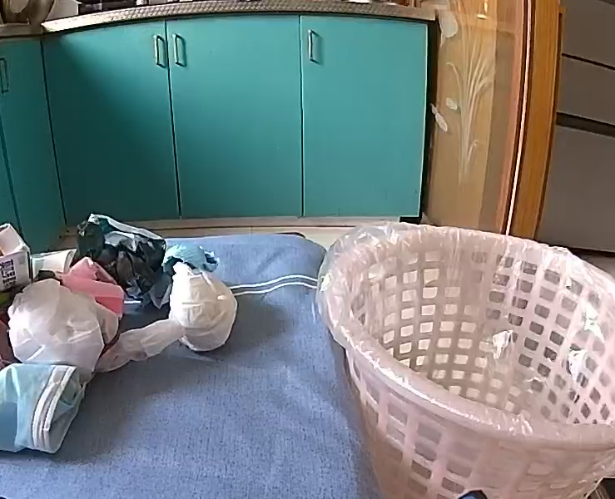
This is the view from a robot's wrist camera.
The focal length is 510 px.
Which one is closer up, the surface at x=557, y=412 or the surface at x=250, y=51?
(A) the surface at x=557, y=412
(B) the surface at x=250, y=51
A
Need to know if the surface at x=34, y=57 is further from the camera than the surface at x=284, y=227.
(A) Yes
(B) No
B
Compute the depth of the surface at x=229, y=51 in camera coordinates.
(A) 1.56 m
(B) 1.08 m
A
Quick sanity check: the surface at x=477, y=203 more than 0.9 m out from the camera?
(A) Yes
(B) No
A
Depth of the surface at x=349, y=152 from the viewer?
(A) 0.85 m
(B) 1.74 m
(C) 3.57 m
B
